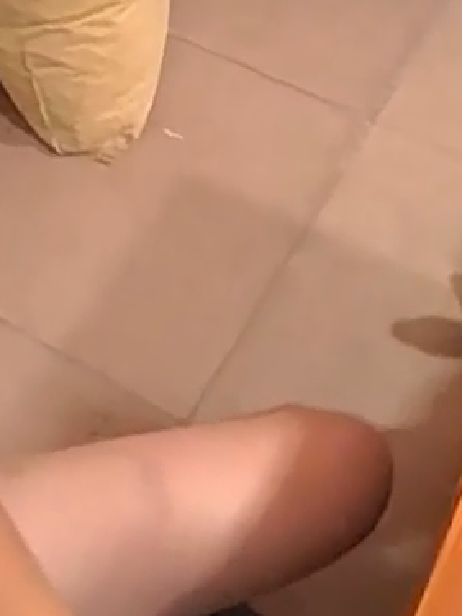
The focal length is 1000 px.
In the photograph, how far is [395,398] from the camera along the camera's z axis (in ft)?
3.86

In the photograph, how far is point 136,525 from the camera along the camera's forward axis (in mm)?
611

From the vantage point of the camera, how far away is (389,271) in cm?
126.1

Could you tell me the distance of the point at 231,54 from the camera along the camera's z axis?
1438 mm

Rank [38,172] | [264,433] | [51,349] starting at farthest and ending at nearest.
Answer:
1. [38,172]
2. [51,349]
3. [264,433]

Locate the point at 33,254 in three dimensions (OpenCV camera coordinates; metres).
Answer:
(-0.248, -0.067, 1.247)

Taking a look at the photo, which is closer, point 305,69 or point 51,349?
point 51,349

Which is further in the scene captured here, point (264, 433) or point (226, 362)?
point (226, 362)

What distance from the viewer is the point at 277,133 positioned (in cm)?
137.2

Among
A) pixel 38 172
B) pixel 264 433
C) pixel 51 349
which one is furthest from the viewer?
pixel 38 172

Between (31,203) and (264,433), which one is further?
(31,203)

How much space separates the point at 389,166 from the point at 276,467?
805 mm

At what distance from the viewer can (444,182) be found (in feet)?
4.36

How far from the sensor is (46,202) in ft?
4.27

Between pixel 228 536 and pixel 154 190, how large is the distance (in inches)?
29.96

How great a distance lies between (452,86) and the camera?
1.45 metres

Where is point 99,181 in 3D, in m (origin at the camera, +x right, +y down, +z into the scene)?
(-0.177, -0.170, 1.324)

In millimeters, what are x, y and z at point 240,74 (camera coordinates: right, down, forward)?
(14, -338, 1423)

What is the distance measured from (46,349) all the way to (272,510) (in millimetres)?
626

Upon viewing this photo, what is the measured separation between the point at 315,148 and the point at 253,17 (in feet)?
0.85

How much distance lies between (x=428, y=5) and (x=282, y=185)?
1.480 ft

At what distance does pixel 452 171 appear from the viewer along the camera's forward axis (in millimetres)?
1344

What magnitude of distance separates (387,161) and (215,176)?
0.769 ft
